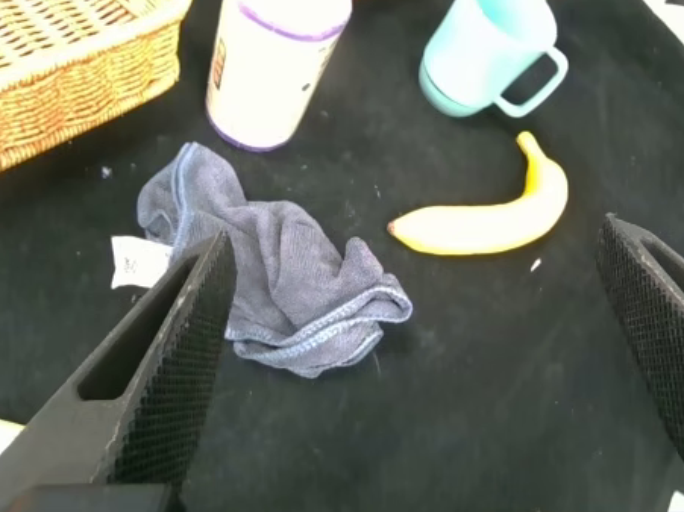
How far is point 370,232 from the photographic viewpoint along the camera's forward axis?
0.345 metres

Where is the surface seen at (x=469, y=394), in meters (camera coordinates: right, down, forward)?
(0.086, 0.093, 0.321)

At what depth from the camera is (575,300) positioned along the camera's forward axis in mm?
390

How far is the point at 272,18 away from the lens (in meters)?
0.245

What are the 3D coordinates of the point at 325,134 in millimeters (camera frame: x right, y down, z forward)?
(-11, -90, 363)

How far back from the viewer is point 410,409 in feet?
0.993

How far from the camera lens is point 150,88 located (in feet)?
1.043

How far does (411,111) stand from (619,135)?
0.841 feet

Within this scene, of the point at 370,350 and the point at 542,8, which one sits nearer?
the point at 370,350

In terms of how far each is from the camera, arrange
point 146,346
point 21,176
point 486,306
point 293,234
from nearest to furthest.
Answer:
point 146,346 < point 293,234 < point 21,176 < point 486,306

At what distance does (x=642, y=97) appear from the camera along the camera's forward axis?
1.787 ft

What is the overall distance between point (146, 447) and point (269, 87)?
0.243 meters

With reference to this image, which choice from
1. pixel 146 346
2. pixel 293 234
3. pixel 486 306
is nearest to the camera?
pixel 146 346

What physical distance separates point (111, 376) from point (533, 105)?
39.4cm

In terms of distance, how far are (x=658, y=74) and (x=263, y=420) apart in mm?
620

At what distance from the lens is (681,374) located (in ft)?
0.278

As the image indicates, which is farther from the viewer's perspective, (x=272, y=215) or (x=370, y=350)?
(x=370, y=350)

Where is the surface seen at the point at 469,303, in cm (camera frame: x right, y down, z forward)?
(9.3, 3.5, 35.1)

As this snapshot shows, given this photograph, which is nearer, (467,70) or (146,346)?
(146,346)

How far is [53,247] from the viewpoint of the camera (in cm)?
27.4

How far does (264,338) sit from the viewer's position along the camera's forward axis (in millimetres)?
259

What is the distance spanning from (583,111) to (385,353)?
1.173 feet

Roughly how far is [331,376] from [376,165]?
0.162 meters
